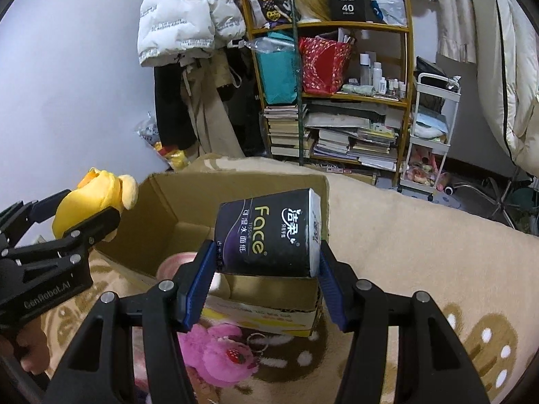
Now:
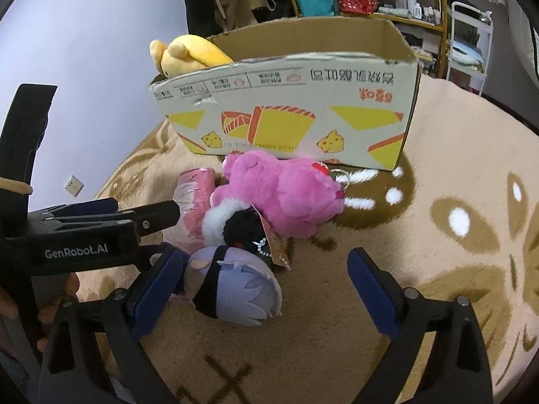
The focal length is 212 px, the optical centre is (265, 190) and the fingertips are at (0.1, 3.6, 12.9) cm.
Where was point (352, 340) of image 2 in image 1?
out of view
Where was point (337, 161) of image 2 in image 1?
[256, 329]
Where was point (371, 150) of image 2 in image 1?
[283, 331]
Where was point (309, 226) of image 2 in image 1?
[229, 382]
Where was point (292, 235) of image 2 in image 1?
[217, 385]
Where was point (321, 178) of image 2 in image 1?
[232, 364]
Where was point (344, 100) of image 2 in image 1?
[250, 316]
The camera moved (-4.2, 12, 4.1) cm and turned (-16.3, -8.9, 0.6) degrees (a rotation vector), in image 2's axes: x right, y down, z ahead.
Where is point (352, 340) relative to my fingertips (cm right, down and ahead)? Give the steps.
Match in image 1: out of view, so can't triangulate
Depth ~ 11.4 cm
Right of the camera ~ 6.3 cm
Down from the camera ~ 10.8 cm
From the fingertips = (right, down, depth) - fingertips = (6.3, 10.8, 11.4) - (0.1, 3.6, 12.9) = (6.2, 7.2, -1.5) cm
Would closing now pinch that exact spot? no
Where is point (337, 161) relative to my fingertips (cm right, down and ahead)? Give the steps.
Match in image 1: (256, 329)
Lens distortion: too large to triangulate
Depth ~ 19.0 cm
Right of the camera ~ 6.9 cm
Down from the camera ~ -2.8 cm
From the fingertips = (right, down, depth) - fingertips = (6.9, -2.8, 19.0) - (0.1, 3.6, 12.9) = (6.8, -6.4, 6.1) cm
Would closing now pinch that exact spot? no
